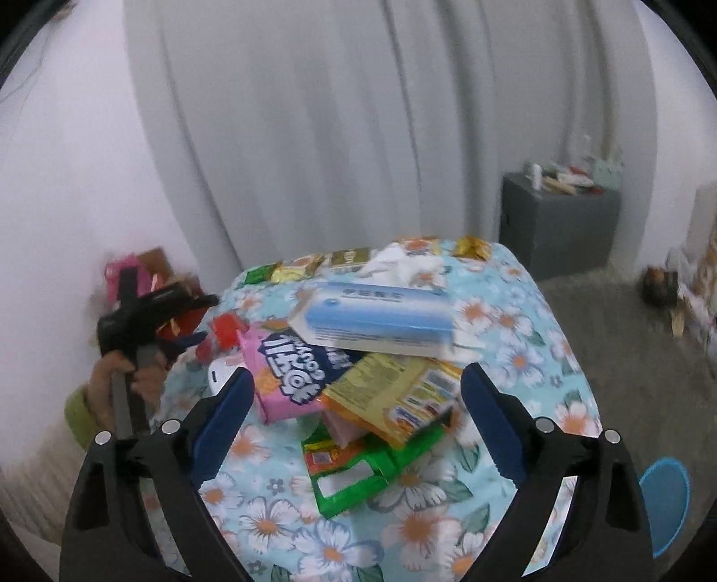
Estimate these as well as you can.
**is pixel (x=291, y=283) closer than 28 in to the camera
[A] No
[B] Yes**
[B] Yes

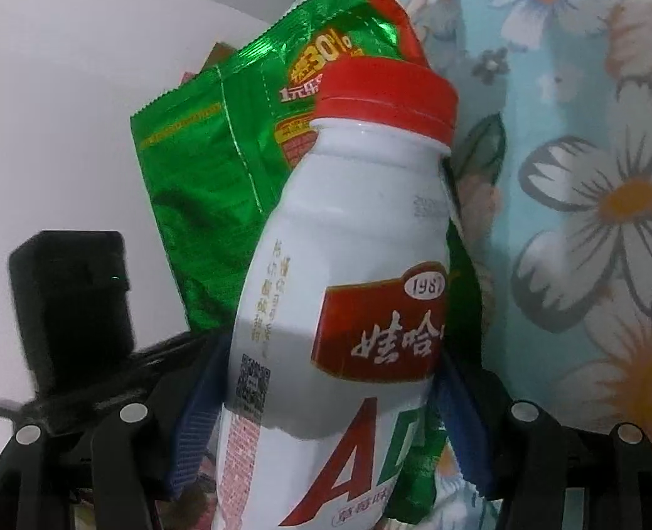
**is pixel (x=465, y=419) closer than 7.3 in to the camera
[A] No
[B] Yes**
[B] Yes

